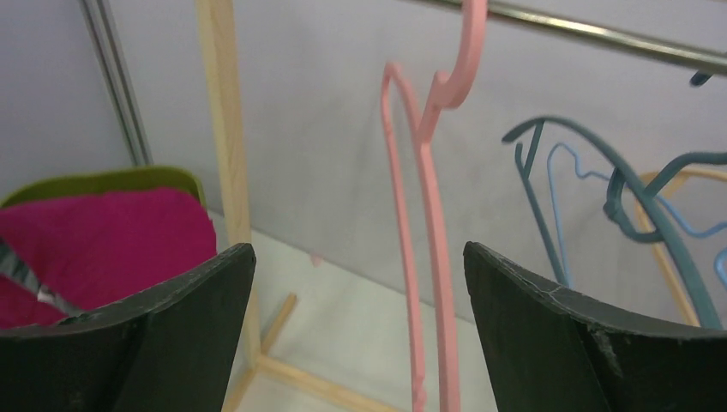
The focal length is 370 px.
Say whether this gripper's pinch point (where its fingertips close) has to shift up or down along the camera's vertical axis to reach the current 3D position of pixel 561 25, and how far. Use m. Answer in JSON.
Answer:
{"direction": "up", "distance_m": 0.106}

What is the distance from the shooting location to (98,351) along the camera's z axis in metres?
0.062

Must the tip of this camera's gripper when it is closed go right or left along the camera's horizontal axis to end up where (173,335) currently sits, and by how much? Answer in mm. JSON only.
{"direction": "left", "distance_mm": 42}

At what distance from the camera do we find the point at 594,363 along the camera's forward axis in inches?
2.59

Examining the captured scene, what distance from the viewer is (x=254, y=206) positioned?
757 millimetres

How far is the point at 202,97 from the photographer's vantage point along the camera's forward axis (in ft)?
2.087

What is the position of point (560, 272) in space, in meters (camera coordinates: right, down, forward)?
(0.301, 0.099, 0.559)

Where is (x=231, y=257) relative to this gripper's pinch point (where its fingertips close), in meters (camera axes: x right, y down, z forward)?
(-0.042, 0.000, -0.026)

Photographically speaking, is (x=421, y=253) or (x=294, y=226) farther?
(x=294, y=226)

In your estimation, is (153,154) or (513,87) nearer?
(513,87)

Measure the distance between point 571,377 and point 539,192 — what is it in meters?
0.475

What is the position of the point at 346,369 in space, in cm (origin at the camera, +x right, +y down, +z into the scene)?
(-2.4, 26.5, 60.4)

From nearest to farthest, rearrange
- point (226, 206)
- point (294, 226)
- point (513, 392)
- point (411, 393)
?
point (513, 392) → point (226, 206) → point (411, 393) → point (294, 226)

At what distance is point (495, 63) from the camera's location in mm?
430

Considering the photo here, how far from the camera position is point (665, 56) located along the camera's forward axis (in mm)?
180

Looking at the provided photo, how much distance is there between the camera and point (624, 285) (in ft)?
1.745

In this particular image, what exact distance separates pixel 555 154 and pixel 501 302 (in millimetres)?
419

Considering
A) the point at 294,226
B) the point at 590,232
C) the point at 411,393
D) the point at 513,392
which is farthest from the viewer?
the point at 294,226

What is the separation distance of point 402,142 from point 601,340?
0.488 m

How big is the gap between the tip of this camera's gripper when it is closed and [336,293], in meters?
0.580

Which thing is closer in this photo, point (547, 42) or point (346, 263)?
point (547, 42)

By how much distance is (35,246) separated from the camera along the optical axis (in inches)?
16.11

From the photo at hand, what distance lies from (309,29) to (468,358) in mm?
583

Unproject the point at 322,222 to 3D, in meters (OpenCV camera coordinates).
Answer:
(-0.074, 0.029, 0.706)

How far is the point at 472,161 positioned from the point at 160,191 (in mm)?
465

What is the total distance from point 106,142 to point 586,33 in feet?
2.629

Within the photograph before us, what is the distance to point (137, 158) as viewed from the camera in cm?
77.7
